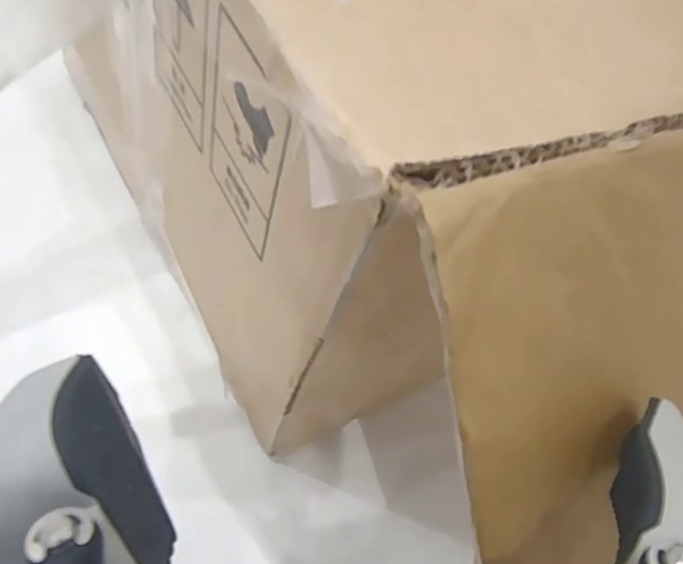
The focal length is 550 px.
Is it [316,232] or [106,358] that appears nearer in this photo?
[316,232]

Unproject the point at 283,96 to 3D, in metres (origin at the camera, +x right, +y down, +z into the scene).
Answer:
(-0.011, -0.035, 0.112)

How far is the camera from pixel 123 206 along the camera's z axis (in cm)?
27.3

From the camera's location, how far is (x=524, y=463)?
0.106m

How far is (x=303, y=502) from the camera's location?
0.214 m

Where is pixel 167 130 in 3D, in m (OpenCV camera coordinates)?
(-0.055, -0.048, 0.184)

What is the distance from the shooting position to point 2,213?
255 millimetres

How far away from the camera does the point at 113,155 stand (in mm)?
283

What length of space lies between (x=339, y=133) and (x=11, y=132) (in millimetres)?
248

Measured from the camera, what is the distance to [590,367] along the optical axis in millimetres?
111

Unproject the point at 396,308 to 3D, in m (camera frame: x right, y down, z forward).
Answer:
(0.015, 0.007, 0.143)

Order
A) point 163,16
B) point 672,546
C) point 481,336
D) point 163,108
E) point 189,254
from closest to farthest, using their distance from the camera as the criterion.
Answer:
point 672,546 < point 481,336 < point 163,16 < point 163,108 < point 189,254

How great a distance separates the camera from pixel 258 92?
0.394 ft

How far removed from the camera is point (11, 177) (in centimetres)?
26.7

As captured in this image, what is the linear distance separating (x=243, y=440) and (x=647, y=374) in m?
0.159

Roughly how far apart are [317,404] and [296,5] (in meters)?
0.118

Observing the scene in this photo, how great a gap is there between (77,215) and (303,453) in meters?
0.154

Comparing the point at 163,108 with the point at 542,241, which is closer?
the point at 542,241

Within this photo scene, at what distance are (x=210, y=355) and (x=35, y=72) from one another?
18.8 cm

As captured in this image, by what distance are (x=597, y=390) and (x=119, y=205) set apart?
0.772ft

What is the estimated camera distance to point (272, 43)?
11.1cm

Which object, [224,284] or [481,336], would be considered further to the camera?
[224,284]

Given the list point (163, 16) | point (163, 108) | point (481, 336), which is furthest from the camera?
point (163, 108)
